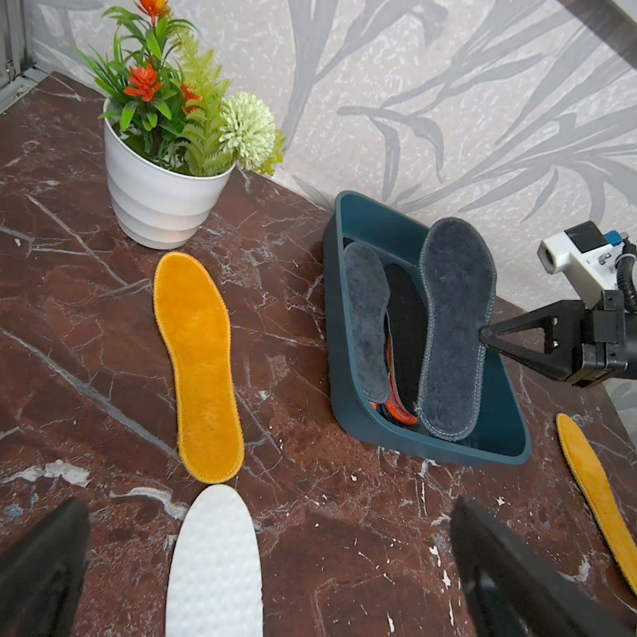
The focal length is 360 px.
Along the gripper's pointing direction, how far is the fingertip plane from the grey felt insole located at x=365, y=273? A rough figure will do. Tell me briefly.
Approx. 408 millimetres.
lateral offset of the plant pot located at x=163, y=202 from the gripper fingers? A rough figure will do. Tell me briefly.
For the plant pot located at x=163, y=202: 104 millimetres left.
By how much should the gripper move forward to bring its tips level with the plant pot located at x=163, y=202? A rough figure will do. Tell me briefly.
That'd be 289 millimetres.
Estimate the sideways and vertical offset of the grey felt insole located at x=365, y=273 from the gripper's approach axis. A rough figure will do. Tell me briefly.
Move the gripper 129 millimetres right and 86 millimetres down.
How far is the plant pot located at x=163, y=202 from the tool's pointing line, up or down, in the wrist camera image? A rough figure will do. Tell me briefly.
Nudge it 25 millimetres up.
